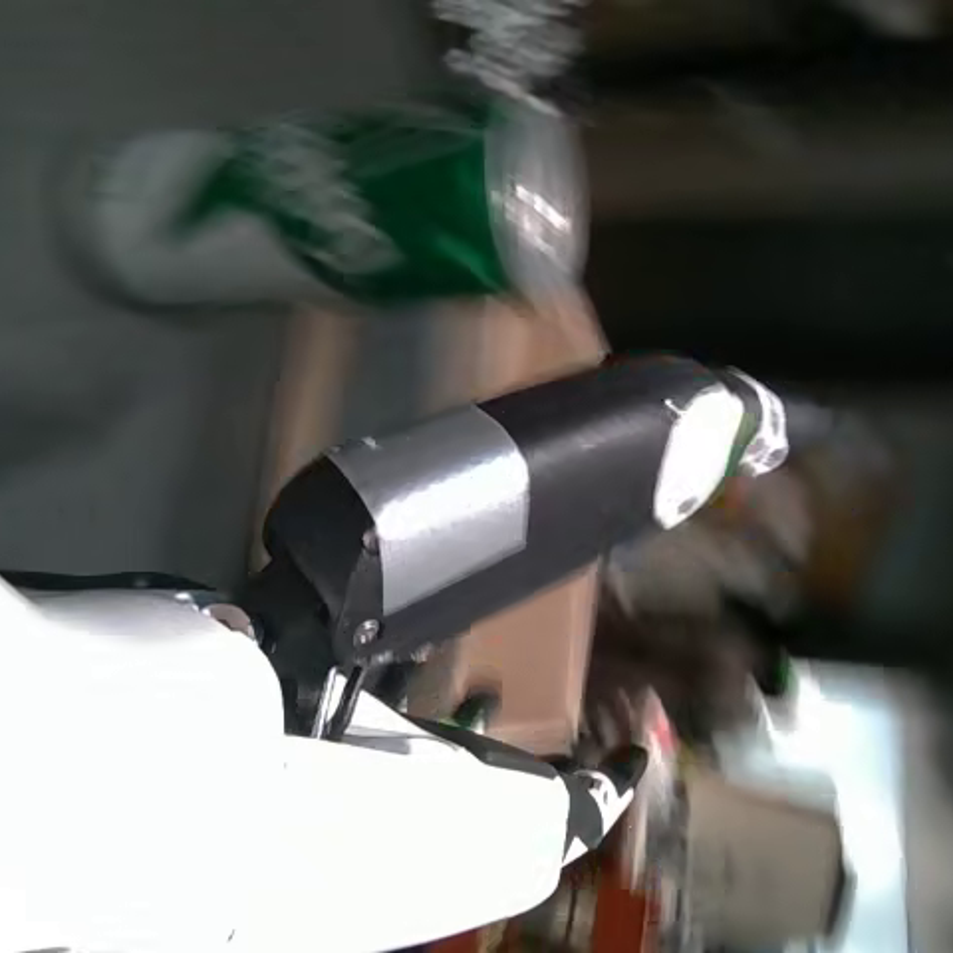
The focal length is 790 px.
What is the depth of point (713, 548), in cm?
455.3
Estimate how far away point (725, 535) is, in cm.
452.8
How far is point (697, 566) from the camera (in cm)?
456.5
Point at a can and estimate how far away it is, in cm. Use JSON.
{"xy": [455, 197], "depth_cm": 18.0}
